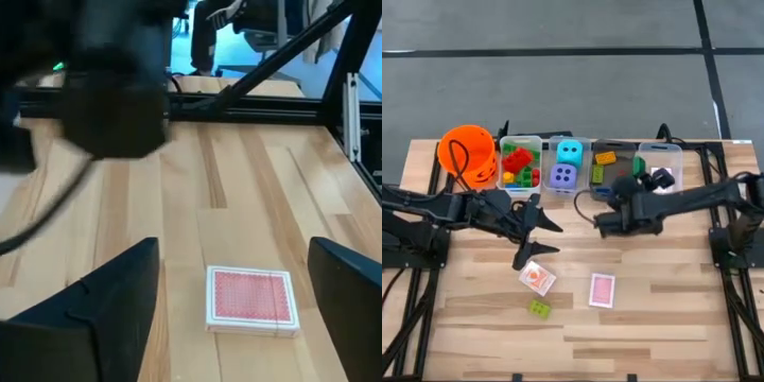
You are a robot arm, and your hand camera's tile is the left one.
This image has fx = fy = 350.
true width of the pink card pack seen at (250,299): 2.5 in
the pink card pack seen at (250,299) longest visible dimension: 3.6 in
